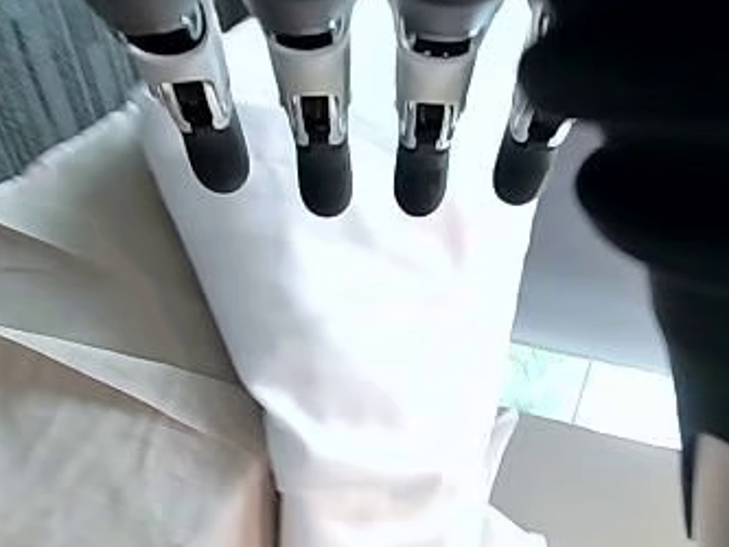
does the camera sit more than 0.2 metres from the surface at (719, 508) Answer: No
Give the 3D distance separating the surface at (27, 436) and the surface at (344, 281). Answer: 0.214 metres
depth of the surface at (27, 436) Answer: 0.364 metres
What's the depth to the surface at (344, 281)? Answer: 0.482 metres
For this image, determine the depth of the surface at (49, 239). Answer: 0.493 metres
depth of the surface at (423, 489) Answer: 0.426 metres
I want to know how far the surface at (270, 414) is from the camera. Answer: 0.384 metres
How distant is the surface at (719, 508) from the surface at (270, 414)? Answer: 0.321 metres
